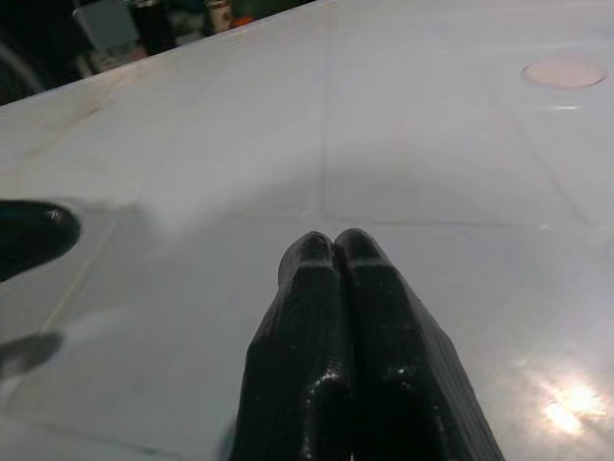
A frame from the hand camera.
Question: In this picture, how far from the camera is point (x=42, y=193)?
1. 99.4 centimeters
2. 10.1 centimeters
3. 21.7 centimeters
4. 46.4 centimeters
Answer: 3. 21.7 centimeters

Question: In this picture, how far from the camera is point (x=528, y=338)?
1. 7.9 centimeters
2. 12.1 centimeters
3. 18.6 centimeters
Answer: 2. 12.1 centimeters

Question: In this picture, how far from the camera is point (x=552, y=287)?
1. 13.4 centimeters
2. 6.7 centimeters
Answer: 1. 13.4 centimeters

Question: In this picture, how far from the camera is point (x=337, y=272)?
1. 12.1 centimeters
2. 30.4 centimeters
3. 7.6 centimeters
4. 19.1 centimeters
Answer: 3. 7.6 centimeters

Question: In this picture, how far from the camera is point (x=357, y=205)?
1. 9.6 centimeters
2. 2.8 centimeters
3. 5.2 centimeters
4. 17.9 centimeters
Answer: 4. 17.9 centimeters

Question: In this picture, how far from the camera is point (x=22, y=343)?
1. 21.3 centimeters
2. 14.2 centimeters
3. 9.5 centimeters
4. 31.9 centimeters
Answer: 2. 14.2 centimeters

